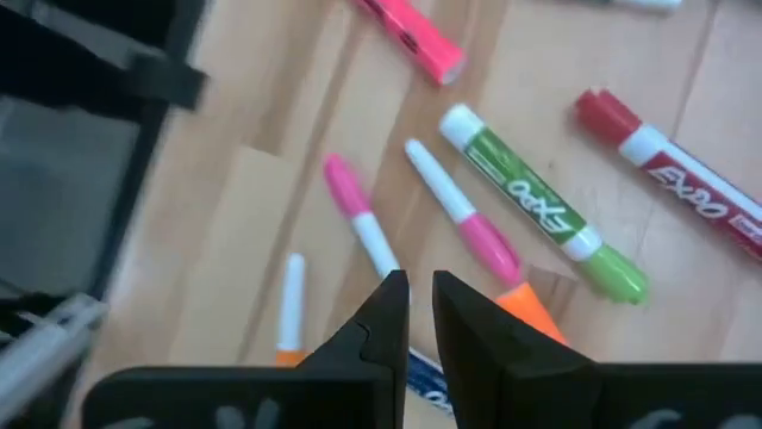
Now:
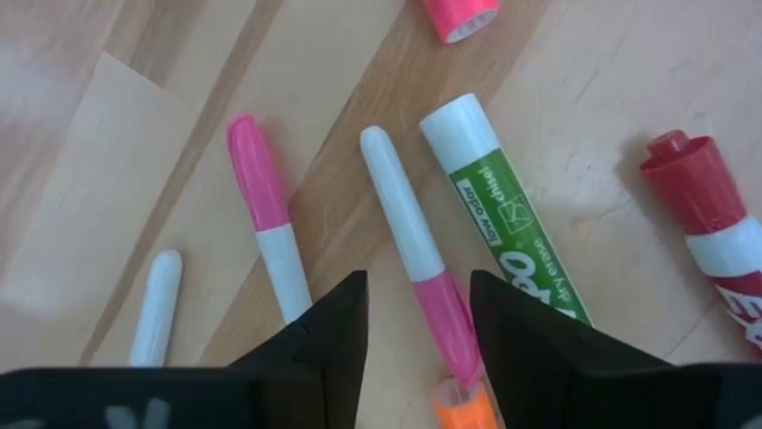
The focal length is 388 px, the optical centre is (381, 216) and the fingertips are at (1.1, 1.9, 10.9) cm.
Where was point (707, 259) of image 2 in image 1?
[634, 156]
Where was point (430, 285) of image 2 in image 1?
[469, 224]
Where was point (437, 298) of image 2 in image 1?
[475, 231]
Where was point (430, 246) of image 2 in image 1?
[463, 199]
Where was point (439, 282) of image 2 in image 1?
[474, 220]
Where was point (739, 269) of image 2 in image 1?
[651, 153]
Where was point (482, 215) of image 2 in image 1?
[489, 165]
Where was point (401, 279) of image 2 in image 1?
[450, 225]
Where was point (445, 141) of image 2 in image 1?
[455, 130]
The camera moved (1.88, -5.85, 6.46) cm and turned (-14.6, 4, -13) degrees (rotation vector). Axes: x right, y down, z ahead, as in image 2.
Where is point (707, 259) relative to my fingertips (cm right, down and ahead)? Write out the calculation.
Same point in image 1: (634, 156)
Lens distortion: small
Without the rotation = (634, 156) rotated by (14.6, -4, 13) degrees = (628, 113)
Shift in y = 113 - 259 = -146 px
Pixels from centre = 113 - 216 = -103 px
Depth = (focal length · move down - pixels from centre · move ahead) / shift = (388 · (-5.85) - (-103) · 6.46) / (-146) = (-2269.8 - (-665.38)) / (-146) = -1604.42 / (-146) = 11.0 cm
Right of the camera ≈ 9.4 cm
Down from the camera ≈ 1.2 cm
Offset = (right, down, depth) - fingertips = (9.4, 1.2, 11.0) - (1.1, 1.9, 10.9) = (8.3, -0.7, 0.1) cm
Between the fingers? no
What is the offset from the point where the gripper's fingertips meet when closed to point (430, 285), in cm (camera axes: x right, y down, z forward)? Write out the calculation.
Same point in image 1: (469, 224)
Lens distortion: small
Without the rotation = (469, 224) rotated by (14.6, -4, 13) degrees = (450, 142)
Shift in y = 142 - 285 = -143 px
Pixels from centre = 142 - 216 = -74 px
Depth = (focal length · move down - pixels from centre · move ahead) / shift = (388 · (-5.85) - (-74) · 6.46) / (-143) = (-2269.8 - (-478.04)) / (-143) = -1791.76 / (-143) = 12.5 cm
Right of the camera = (x - centre x) · depth / focal length = (430 - 381) · 12.5 / 388 = 1.6 cm
Down from the camera = (y - centre y) · depth / focal length = (285 - 216) · 12.5 / 388 = 2.2 cm
Offset = (right, down, depth) - fingertips = (1.6, 2.2, 12.5) - (1.1, 1.9, 10.9) = (0.5, 0.3, 1.6) cm
Between the fingers? maybe
